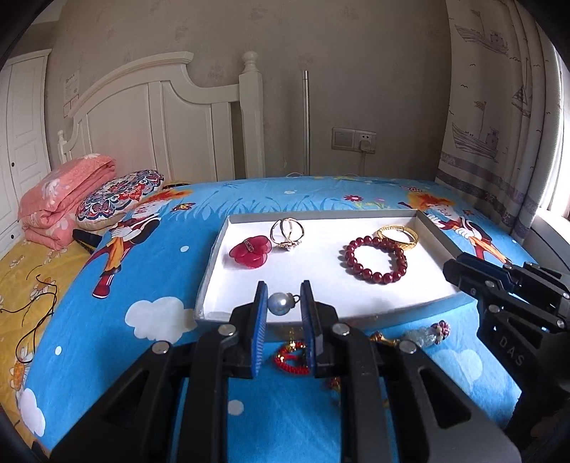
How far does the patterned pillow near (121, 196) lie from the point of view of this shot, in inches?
approximately 21.0in
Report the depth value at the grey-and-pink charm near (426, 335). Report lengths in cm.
approximately 14.7cm
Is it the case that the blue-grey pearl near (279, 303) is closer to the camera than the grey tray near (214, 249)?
yes
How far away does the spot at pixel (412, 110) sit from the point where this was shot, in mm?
approximately 659mm
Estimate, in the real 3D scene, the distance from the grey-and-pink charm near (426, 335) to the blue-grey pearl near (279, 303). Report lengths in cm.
approximately 13.9cm
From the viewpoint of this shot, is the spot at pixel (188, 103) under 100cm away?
yes
